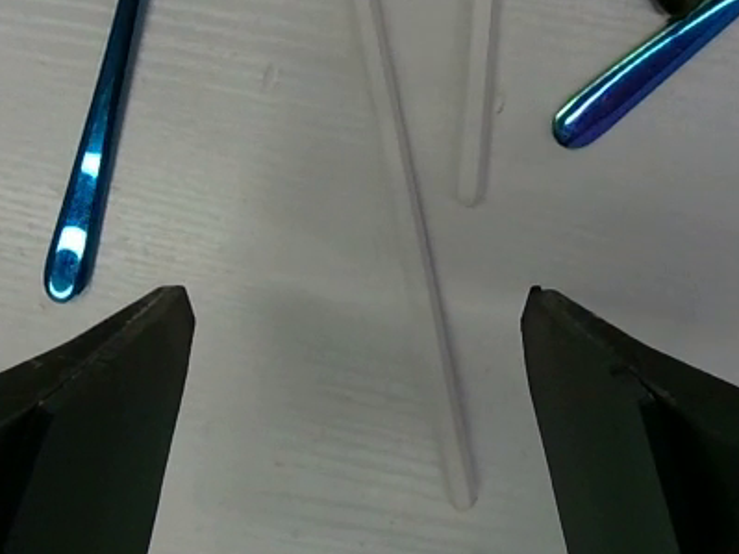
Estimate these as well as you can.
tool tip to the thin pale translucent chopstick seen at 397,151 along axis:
0.04 m
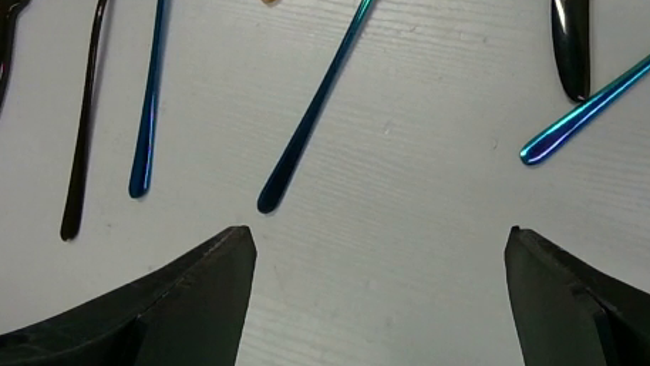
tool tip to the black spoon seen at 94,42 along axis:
0.18 m
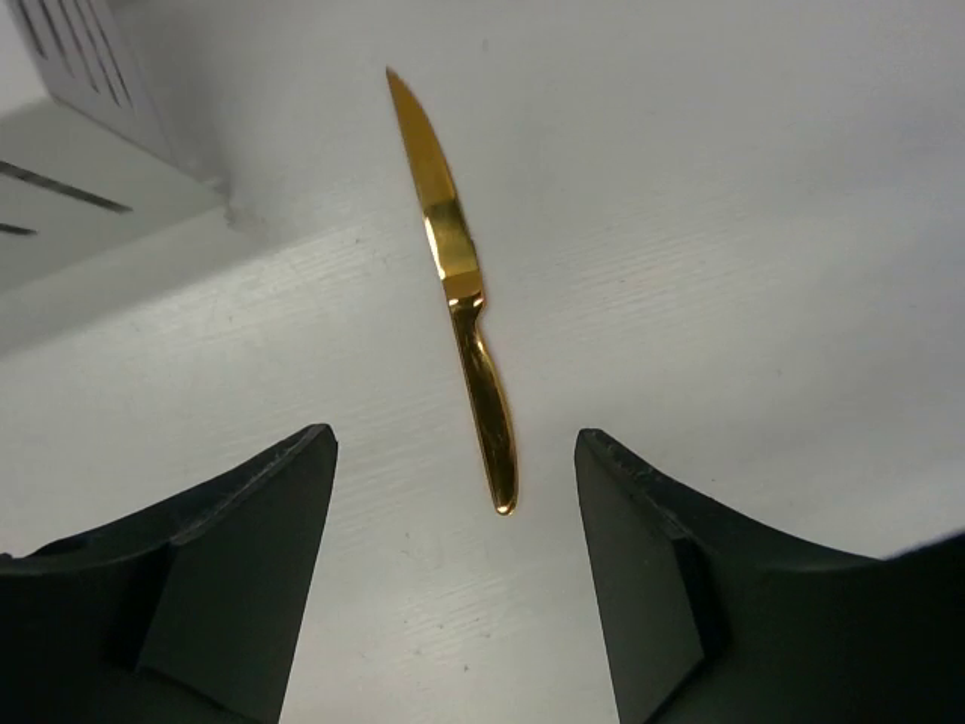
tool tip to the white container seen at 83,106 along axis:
0.08 m
